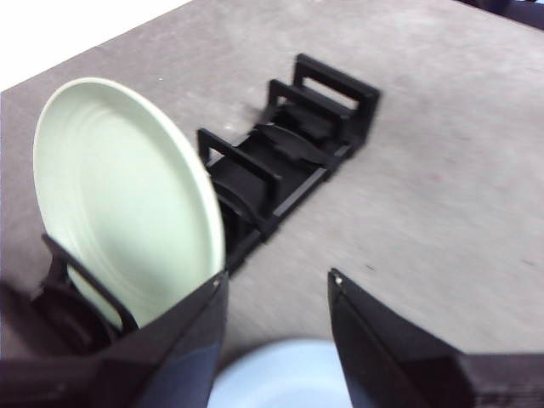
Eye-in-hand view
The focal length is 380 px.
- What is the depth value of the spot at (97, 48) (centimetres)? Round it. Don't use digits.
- sixty centimetres
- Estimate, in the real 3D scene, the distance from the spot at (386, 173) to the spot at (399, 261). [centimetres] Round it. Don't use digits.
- twelve centimetres
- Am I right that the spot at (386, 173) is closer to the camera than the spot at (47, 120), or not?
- no
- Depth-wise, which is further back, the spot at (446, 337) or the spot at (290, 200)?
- the spot at (290, 200)
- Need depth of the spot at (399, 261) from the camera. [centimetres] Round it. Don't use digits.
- thirty-nine centimetres
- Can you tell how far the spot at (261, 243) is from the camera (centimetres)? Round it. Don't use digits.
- forty centimetres
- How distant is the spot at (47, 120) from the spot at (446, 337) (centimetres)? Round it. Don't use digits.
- thirty-eight centimetres
